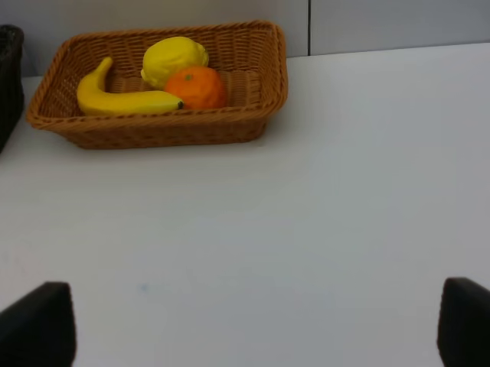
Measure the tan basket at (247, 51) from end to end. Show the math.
Real span ≈ 29.7 cm
Opposite edges: (33, 97), (286, 78)
Span in pixels = sqrt((286 - 33)^2 + (97 - 78)^2) = 254 px
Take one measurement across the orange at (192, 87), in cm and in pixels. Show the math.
Real span ≈ 6.9 cm
Opposite edges: (165, 87), (224, 87)
Span in pixels = 224 - 165 = 59 px
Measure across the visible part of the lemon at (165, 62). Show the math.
Real span ≈ 8.4 cm
Opposite edges: (141, 75), (201, 44)
Span in pixels = sqrt((201 - 141)^2 + (75 - 44)^2) = 68 px
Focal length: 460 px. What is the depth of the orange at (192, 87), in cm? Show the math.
Depth = focal length * real span / span in pixels = 460 * 6.9 / 59 = 53.8 cm
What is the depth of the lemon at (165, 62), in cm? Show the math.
Depth = focal length * real span / span in pixels = 460 * 8.4 / 68 = 56.8 cm
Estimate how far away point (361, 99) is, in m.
0.596
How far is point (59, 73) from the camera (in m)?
0.592
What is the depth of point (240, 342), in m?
0.392
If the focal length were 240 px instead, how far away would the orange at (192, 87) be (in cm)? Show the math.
Depth = focal length * real span / span in pixels = 240 * 6.9 / 59 = 28.1 cm
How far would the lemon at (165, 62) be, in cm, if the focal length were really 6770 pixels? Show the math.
Depth = focal length * real span / span in pixels = 6770 * 8.4 / 68 = 836.3 cm
